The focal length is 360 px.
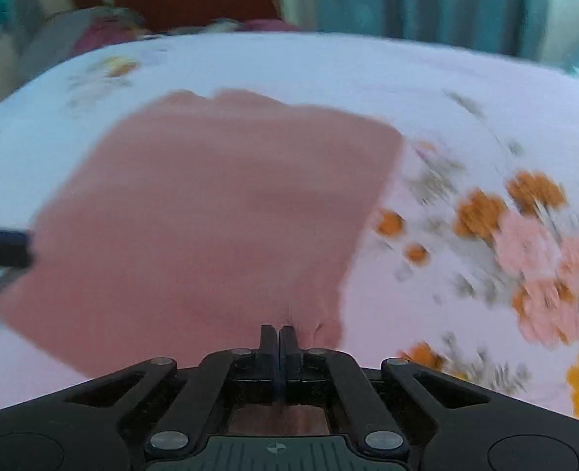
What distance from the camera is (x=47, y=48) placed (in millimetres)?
1204

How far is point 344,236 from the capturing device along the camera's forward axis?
209mm

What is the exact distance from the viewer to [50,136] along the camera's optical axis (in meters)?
0.347

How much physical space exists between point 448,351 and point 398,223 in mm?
87

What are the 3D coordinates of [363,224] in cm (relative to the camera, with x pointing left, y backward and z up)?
(-4.5, -21.8, 0.7)

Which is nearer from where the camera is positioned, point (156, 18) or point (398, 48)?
point (398, 48)

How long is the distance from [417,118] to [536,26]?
1018mm

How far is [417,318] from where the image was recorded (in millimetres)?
174

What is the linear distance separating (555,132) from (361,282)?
11.01 inches

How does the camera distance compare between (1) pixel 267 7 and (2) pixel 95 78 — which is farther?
(1) pixel 267 7

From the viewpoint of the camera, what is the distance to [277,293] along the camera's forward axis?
0.169 metres

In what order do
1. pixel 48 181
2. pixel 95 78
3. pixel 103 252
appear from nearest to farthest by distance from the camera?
pixel 103 252 < pixel 48 181 < pixel 95 78

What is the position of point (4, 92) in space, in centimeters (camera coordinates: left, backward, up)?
(151.8, -139.2, 78.8)

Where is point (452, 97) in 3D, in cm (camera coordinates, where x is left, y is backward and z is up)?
(-17.1, -33.1, 14.3)

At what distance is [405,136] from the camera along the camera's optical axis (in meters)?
0.282

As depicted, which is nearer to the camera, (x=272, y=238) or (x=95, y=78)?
(x=272, y=238)

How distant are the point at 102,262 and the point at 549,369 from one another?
253 mm

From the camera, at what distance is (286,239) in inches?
7.48

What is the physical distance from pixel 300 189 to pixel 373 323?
0.286 ft

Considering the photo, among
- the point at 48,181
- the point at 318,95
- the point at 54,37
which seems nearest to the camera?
the point at 48,181

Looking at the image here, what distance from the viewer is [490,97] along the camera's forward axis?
1.084ft

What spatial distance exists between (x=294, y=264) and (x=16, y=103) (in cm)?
58.1

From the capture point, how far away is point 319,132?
0.270 metres
